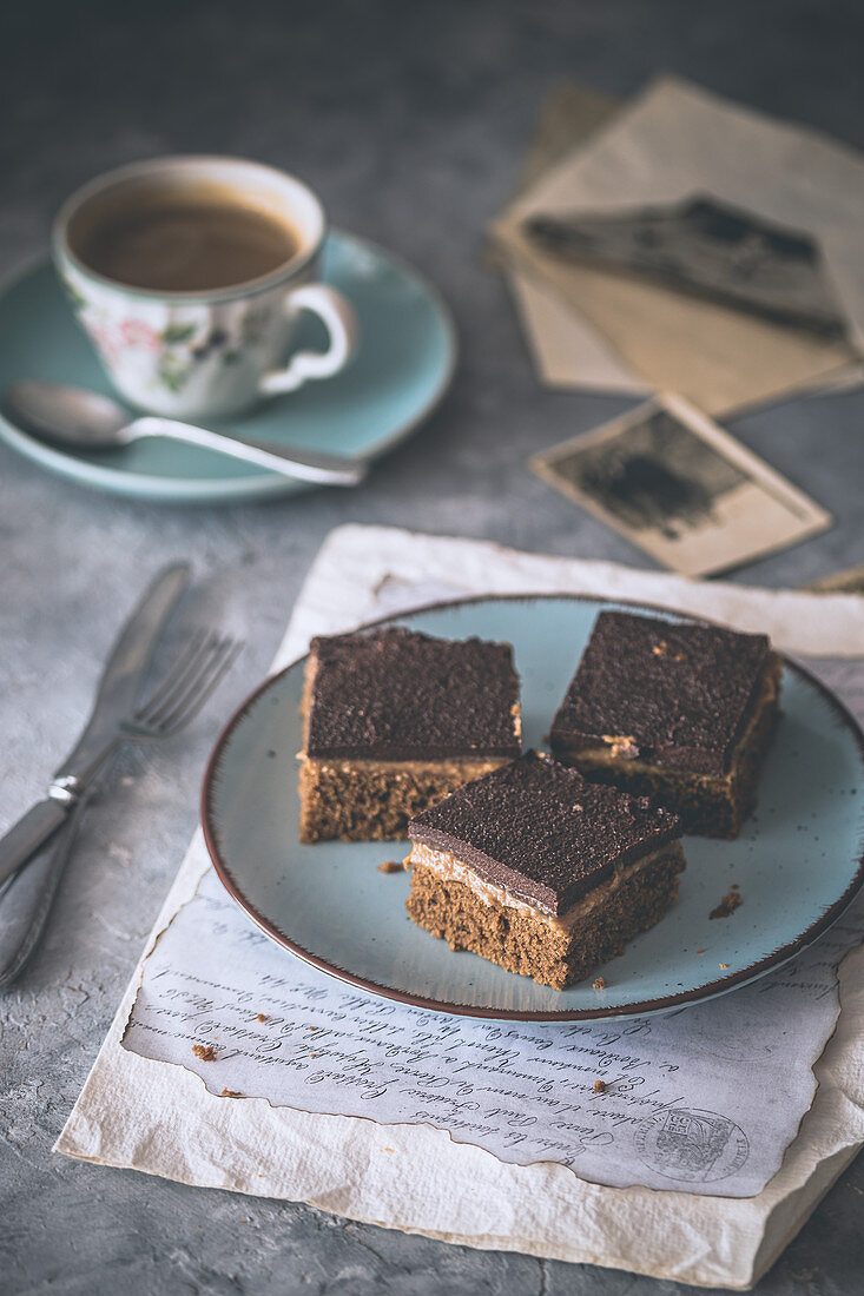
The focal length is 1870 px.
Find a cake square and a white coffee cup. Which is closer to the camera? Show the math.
Cake square: pixel (541, 868), depth ≈ 49.9 cm
White coffee cup: pixel (213, 322), depth ≈ 66.6 cm
Compare the depths: 49.9 < 66.6
Closer to the camera: cake square
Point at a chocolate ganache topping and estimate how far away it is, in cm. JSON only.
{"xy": [543, 830], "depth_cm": 51.1}
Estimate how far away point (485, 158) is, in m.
0.911
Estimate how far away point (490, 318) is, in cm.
80.8
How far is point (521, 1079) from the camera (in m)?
0.499
